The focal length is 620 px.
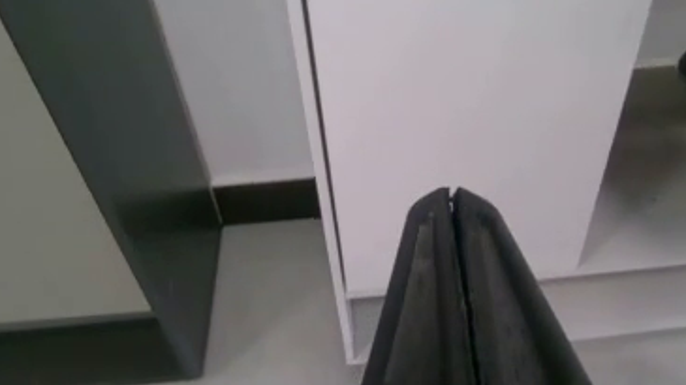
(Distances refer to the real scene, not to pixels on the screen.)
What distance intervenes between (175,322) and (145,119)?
197 mm

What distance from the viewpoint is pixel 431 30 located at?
0.402 m

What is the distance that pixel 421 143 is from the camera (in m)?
0.463

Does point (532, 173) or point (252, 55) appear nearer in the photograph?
point (532, 173)

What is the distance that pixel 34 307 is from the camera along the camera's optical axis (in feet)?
1.858

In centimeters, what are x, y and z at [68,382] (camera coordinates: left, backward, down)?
(28.7, -66.1, 20.1)

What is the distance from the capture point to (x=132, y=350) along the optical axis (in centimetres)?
66.9

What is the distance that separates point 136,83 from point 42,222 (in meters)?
0.156

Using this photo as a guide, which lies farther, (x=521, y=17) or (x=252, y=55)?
(x=252, y=55)

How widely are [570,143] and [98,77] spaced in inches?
14.59

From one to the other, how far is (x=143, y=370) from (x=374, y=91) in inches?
16.46

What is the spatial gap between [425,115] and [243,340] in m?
0.380

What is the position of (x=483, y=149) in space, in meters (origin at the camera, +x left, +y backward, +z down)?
(-0.109, -0.467, -0.033)

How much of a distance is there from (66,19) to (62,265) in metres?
0.201

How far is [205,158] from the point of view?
784 mm

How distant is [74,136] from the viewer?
453 millimetres

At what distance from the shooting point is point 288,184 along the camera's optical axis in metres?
0.807

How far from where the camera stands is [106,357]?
0.671m

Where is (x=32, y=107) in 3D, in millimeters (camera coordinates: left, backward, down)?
(203, -431, -55)

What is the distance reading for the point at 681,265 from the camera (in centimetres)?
56.1

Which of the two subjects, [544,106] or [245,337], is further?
[245,337]
